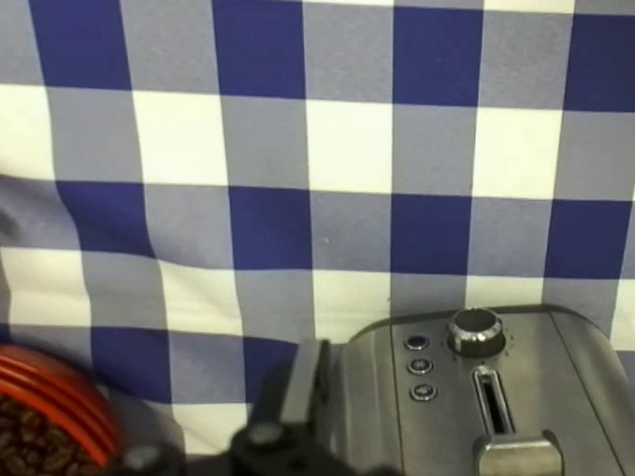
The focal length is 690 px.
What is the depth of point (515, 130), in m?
0.320
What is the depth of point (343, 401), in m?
0.310
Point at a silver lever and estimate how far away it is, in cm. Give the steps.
Location: (520, 458)
Edge pixels: (477, 461), (561, 454)
Span in pixels = sqrt((561 - 477)^2 + (461 - 454)^2) = 84 px
True span: about 3.0 cm
Distance from the camera = focal length * true span / span in pixels = 690 * 3.0 / 84 = 24.6 cm
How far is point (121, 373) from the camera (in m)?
0.376
